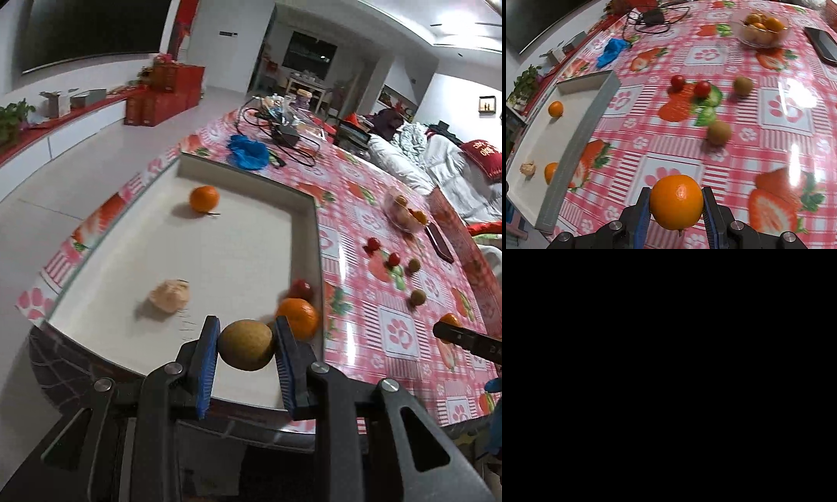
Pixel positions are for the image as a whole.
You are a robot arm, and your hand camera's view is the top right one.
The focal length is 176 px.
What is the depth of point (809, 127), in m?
0.163
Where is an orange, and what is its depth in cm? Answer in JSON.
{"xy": [676, 202], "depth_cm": 9.3}
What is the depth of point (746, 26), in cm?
22.9
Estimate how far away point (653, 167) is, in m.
0.195
